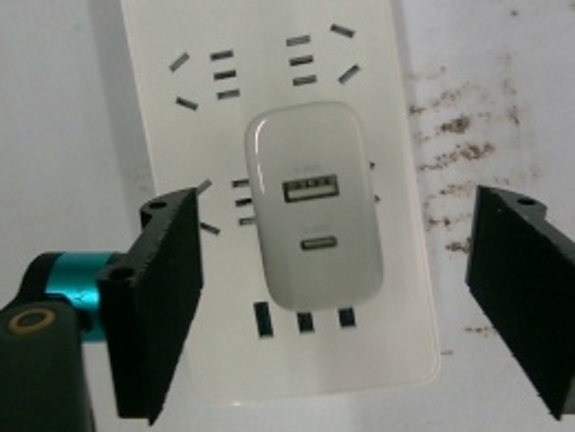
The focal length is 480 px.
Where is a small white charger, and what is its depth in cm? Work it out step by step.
Pixel: (316, 203)
Edge pixels: (297, 107), (330, 307)
Size in the image = sqrt((330 - 297)^2 + (307 - 107)^2) = 203 px
True size ≈ 6.2 cm
Distance from the camera = focal length * true size / size in the image = 480 * 6.2 / 203 = 14.7 cm
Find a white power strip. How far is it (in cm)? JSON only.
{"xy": [183, 73], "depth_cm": 15.8}
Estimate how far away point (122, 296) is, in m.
0.067
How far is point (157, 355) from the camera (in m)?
0.075
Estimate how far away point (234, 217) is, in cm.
16.1
